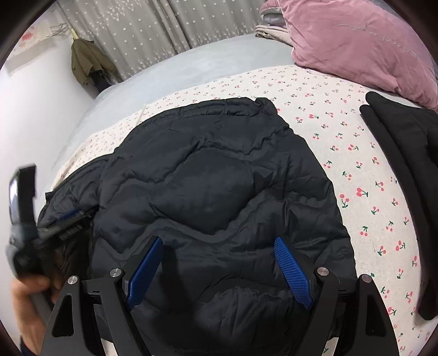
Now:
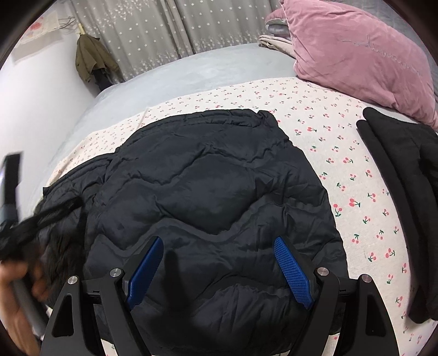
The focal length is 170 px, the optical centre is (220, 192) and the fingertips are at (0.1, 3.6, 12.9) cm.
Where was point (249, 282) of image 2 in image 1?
[249, 283]
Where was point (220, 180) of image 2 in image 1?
[215, 175]
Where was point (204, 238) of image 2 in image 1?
[200, 239]
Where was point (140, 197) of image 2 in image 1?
[134, 198]
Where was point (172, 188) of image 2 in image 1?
[165, 186]
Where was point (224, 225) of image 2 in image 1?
[221, 225]
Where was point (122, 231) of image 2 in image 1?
[119, 234]
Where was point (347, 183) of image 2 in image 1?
[353, 171]
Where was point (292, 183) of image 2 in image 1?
[293, 176]
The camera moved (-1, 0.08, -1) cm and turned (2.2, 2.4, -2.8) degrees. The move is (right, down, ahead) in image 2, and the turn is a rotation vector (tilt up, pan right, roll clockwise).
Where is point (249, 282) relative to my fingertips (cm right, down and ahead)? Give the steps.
Same point in image 1: (249, 283)
Lens distortion: too large to triangulate
Depth by eye ~ 11.3 cm
Right of the camera ~ 2.2 cm
Down from the camera ~ 6.7 cm
From the fingertips = (right, down, depth) - fingertips = (2.2, 6.7, 11.3) - (0.1, 3.6, 12.9) = (2.1, 3.1, -1.6) cm
Would the fingertips close on that exact spot? no
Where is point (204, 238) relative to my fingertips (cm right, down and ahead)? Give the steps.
Same point in image 1: (200, 239)
Lens distortion: small
Without the rotation = (200, 239) rotated by (-2.2, -2.4, 2.8) degrees = (190, 245)
Shift in x = 190 - 204 = -14 px
Pixels from centre = 190 - 220 = -30 px
Depth = (focal length * move right - pixels from centre * move ahead) / shift = (170 * (-1) - (-30) * (-1)) / (-14) = (-170 - 30) / (-14) = -200 / (-14) = 14.3 cm
Right of the camera = (x - centre x) * depth / focal length = (204 - 220) * 14.3 / 170 = -1.3 cm
Down from the camera = (y - centre y) * depth / focal length = (238 - 192) * 14.3 / 170 = 3.9 cm
From the fingertips = (right, down, depth) - fingertips = (-1.3, 3.9, 14.3) - (0.1, 3.6, 12.9) = (-1.4, 0.3, 1.4) cm
Would the fingertips close on that exact spot? maybe
